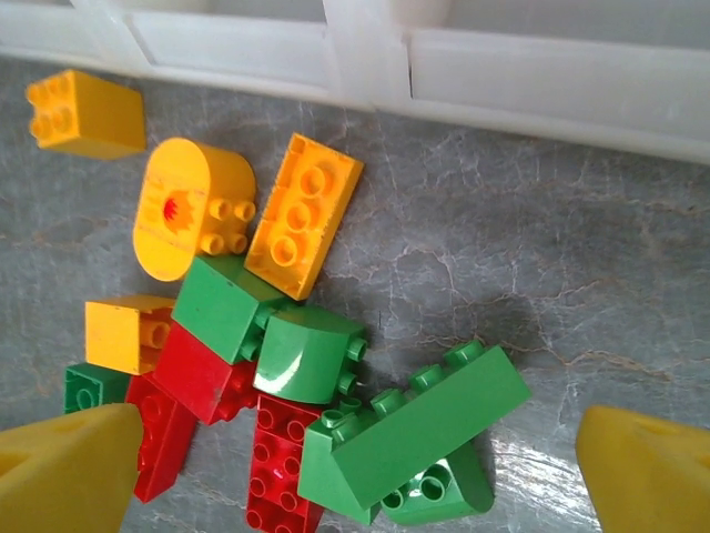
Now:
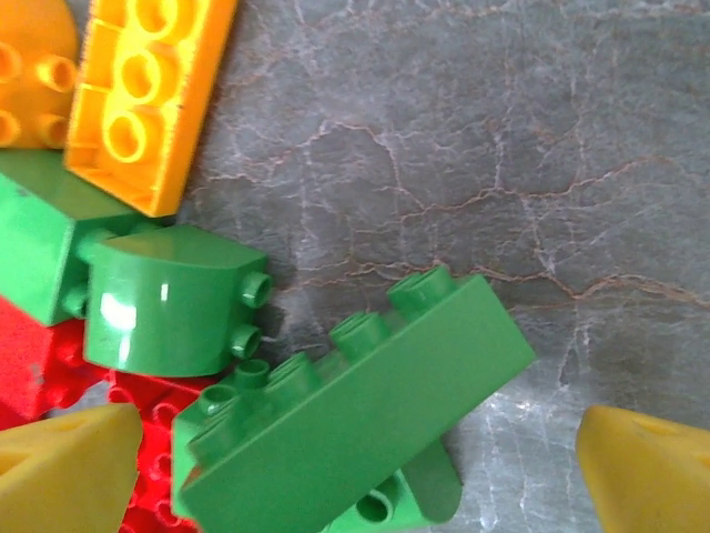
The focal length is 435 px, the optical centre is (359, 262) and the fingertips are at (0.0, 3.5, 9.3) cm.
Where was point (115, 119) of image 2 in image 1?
[279, 240]
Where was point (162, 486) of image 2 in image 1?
[286, 481]
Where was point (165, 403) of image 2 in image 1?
[296, 421]
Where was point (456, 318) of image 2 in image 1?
[484, 370]
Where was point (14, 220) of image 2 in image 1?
[222, 299]
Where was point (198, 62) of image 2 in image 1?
[333, 211]
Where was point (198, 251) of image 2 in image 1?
[325, 322]
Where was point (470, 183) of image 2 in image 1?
[497, 288]
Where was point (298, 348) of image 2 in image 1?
[382, 391]
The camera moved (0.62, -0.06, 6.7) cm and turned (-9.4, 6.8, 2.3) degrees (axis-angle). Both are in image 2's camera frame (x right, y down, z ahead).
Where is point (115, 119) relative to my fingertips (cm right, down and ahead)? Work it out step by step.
Match in image 1: (279, 240)
Lens distortion: small
With the camera's turn undone = (279, 240) rotated by (9.4, -6.8, -2.3) degrees = (219, 170)
Shift in x = 219 − 115 = 104 px
Pixels from centre = 219 − 359 = -140 px
Depth = (focal length × move right − pixels from centre × move ahead) / shift = (435 × 0.62 − (-140) × 6.7) / 104 = (269.7 − (-938)) / 104 = 1207.7 / 104 = 11.6 cm
Right of the camera = (x − centre x) × depth / focal length = (115 − 359) × 11.6 / 435 = -6.5 cm
Down from the camera = (y − centre y) × depth / focal length = (119 − 262) × 11.6 / 435 = -3.8 cm
Offset = (right, down, depth) − fingertips = (-6.5, -3.8, 11.6) − (0.0, 3.5, 9.3) = (-6.5, -7.3, 2.3) cm
Between the fingers? no
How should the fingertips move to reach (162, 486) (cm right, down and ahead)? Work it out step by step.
Match in image 1: (286, 481)
Lens distortion: small
With the camera's turn undone = (286, 481) rotated by (9.4, -6.8, -2.3) degrees = (245, 405)
Shift in x = 245 − 162 = 83 px
Pixels from centre = 245 − 359 = -114 px
Depth = (focal length × move right − pixels from centre × move ahead) / shift = (435 × 0.62 − (-114) × 6.7) / 83 = (269.7 − (-763.8)) / 83 = 1033.5 / 83 = 12.5 cm
Right of the camera = (x − centre x) × depth / focal length = (162 − 359) × 12.5 / 435 = -5.7 cm
Down from the camera = (y − centre y) × depth / focal length = (486 − 262) × 12.5 / 435 = 6.4 cm
Offset = (right, down, depth) − fingertips = (-5.7, 6.4, 12.5) − (0.0, 3.5, 9.3) = (-5.7, 2.9, 3.2) cm
Between the fingers? no
